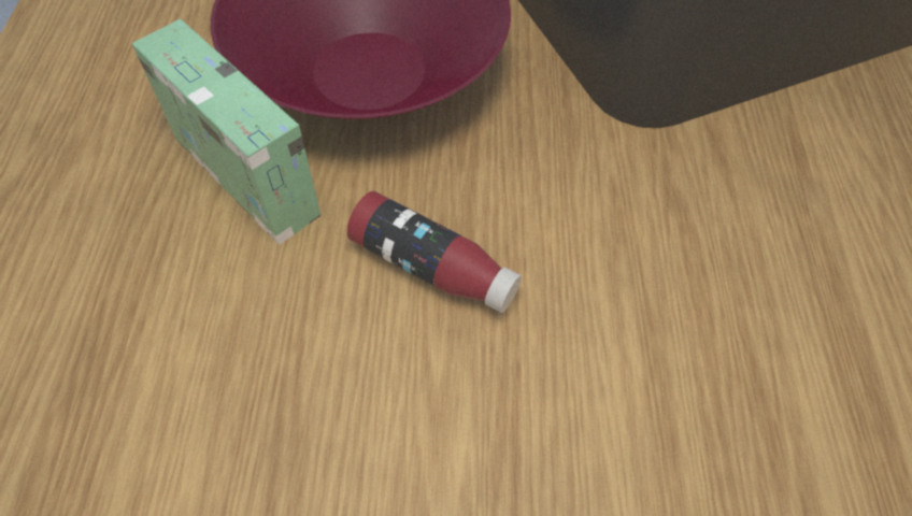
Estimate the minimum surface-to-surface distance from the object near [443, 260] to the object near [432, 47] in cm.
5.4 cm
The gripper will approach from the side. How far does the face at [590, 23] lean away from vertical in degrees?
0 degrees
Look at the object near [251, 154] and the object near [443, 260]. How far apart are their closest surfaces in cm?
3.9 cm
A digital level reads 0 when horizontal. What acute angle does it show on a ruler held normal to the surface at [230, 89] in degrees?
90 degrees
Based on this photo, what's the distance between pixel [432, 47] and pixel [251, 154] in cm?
25.2 cm
